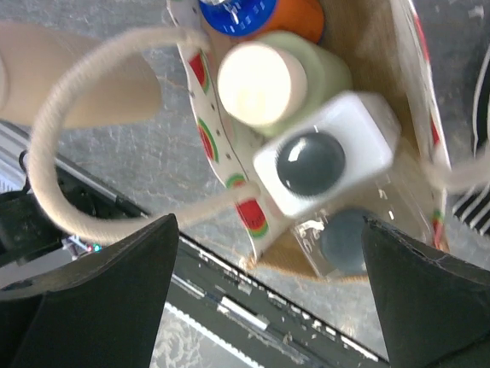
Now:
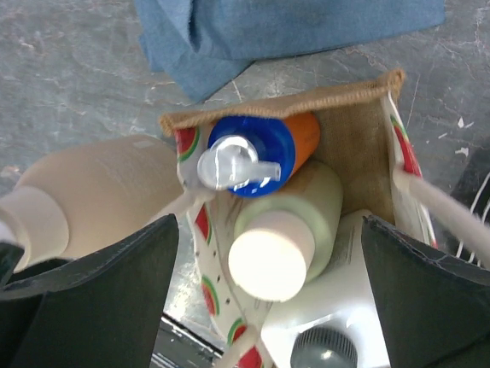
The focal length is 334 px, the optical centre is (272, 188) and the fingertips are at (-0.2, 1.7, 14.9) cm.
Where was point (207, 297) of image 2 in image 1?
[203, 142]
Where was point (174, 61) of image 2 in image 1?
out of view
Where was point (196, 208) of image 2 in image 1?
[190, 47]
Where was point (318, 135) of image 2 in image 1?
[321, 17]
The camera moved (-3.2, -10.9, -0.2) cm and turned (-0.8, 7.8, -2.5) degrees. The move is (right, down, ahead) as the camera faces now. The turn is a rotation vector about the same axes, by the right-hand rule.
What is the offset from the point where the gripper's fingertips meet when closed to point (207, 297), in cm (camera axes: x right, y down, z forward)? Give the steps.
In image 1: (203, 142)
Lens distortion: small
With the camera's turn undone = (203, 142) rotated by (0.8, -7.8, 2.5) degrees = (156, 131)
Disparity in y = 131 − 297 = -166 px
Pixels from centre = 131 − 188 = -57 px
Depth = (focal length × move down − pixels from centre × move ahead) / disparity = (334 × (-10.9) − (-57) × (-0.2)) / (-166) = (-3640.6 − 11.4) / (-166) = -3652 / (-166) = 22.0 cm
Right of the camera = (x − centre x) × depth / focal length = (207 − 272) × 22.0 / 334 = -4.3 cm
Down from the camera = (y − centre y) × depth / focal length = (297 − 188) × 22.0 / 334 = 7.2 cm
Offset = (right, down, depth) − fingertips = (-4.3, 7.2, 22.0) − (-0.2, 1.7, 14.9) = (-4.1, 5.5, 7.1) cm
Between the fingers? no
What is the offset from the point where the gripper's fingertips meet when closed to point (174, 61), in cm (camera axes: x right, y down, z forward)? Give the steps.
In image 1: out of view, so can't triangulate
Depth ≈ 31.0 cm
Right of the camera ≈ -9.1 cm
Down from the camera ≈ -12.0 cm
Offset = (right, down, depth) − fingertips = (-9.1, -12.0, 31.0) − (-0.2, 1.7, 14.9) = (-8.9, -13.7, 16.1) cm
Between the fingers? no
